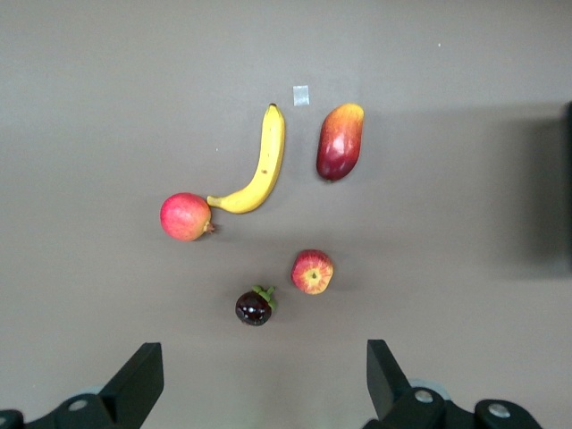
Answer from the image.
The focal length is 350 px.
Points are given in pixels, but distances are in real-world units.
1. Please determine how far apart the spot at (267, 111) and the spot at (382, 313) are.
39.8 centimetres
2. Report the point-to-point distance between the spot at (258, 231) and the spot at (550, 273).
51.0 centimetres
3. how far is the spot at (305, 379) from the spot at (52, 246) in real life
51.7 centimetres
